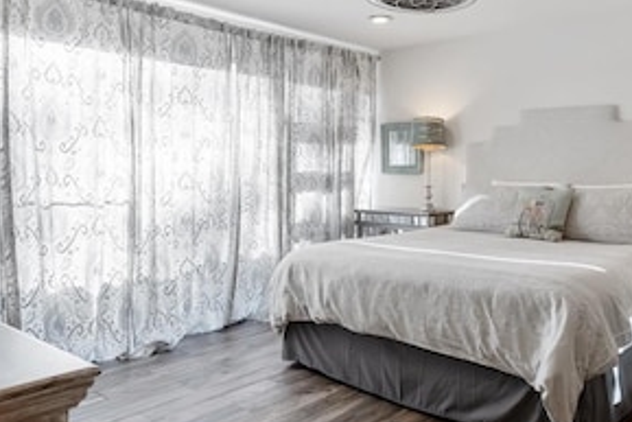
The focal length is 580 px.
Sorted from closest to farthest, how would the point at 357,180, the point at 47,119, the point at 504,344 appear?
the point at 504,344 < the point at 47,119 < the point at 357,180

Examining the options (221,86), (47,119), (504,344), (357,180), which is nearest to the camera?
(504,344)

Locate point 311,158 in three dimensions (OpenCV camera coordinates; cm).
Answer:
(0, -47, 503)

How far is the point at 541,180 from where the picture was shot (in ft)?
14.0

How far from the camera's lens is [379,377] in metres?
3.08

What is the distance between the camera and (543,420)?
7.95 ft

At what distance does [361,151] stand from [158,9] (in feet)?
7.45

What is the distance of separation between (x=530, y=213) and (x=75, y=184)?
9.32 feet

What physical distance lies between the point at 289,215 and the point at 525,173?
1919mm

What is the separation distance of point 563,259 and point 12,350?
8.64ft

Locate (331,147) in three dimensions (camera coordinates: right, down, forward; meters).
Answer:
(0.17, -0.58, 5.18)

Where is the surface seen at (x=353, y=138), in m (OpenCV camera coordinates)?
(0.38, -0.68, 5.37)

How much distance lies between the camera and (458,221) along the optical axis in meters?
4.30

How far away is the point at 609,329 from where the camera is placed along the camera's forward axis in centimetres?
241

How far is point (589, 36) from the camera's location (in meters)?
4.05

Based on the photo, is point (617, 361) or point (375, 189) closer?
point (617, 361)

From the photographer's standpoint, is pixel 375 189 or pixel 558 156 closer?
pixel 558 156

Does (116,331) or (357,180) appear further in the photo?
(357,180)

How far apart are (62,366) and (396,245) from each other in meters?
2.78

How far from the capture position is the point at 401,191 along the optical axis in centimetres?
555

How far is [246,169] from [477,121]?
200cm

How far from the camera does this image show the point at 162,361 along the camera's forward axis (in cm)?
390

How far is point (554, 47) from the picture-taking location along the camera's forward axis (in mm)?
4269
